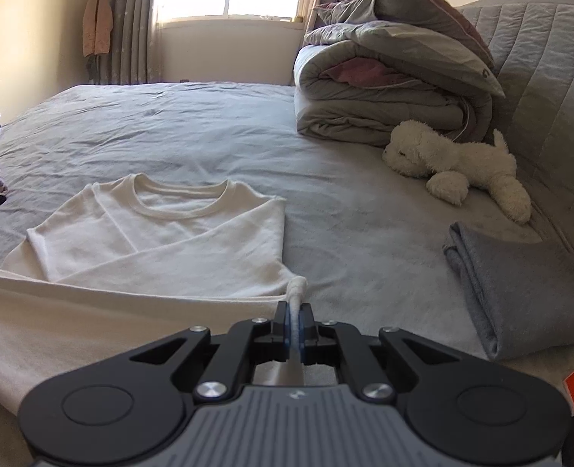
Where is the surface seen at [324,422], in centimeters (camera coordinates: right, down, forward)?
(0.7, 3.6, 4.6)

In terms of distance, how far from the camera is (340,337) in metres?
0.086

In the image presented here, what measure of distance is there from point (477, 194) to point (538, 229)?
14.7 cm

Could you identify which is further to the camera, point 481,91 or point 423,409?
point 481,91

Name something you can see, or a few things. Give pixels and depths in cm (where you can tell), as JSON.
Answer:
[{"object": "white plush dog", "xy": [455, 166], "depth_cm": 45.2}, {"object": "quilted headboard", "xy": [551, 74]}, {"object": "cream long-sleeved shirt", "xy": [159, 238], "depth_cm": 29.2}, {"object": "folded grey garment", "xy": [520, 288], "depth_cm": 23.3}]

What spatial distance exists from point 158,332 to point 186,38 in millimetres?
2639

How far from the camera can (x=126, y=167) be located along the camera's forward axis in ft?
1.418

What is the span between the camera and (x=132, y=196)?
34.0 cm

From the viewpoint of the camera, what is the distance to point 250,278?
10.01 inches

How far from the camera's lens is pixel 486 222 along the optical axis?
1.297 ft

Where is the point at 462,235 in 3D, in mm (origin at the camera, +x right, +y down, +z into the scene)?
(212, 1, 297)

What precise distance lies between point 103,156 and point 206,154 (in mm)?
226

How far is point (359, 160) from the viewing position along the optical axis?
0.538 metres

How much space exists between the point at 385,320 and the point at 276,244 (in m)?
0.130

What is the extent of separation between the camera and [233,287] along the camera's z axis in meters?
0.243

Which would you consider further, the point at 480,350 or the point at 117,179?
the point at 117,179

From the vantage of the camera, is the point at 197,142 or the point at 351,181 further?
the point at 197,142

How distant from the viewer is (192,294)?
0.228m
